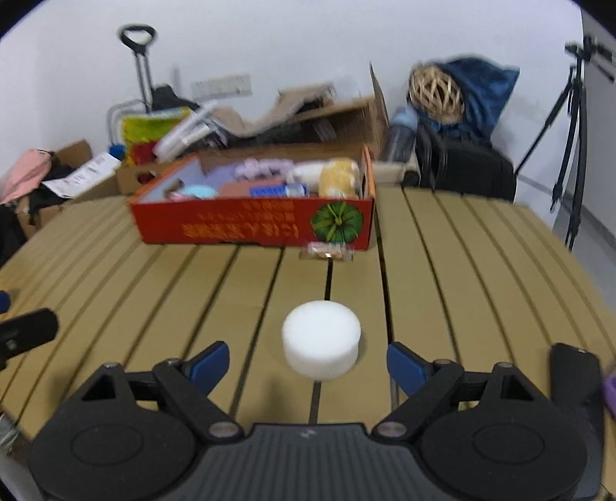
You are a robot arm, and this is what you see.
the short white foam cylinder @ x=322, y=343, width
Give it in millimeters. 59 mm, roughly.
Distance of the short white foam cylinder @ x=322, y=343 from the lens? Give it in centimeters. The short white foam cylinder @ x=322, y=343 sits about 20.2 cm away.
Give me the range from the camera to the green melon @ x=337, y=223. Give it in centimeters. The green melon @ x=337, y=223 sits about 32.1 cm away.
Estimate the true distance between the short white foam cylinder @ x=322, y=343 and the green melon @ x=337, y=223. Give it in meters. My estimate is 0.163 m.
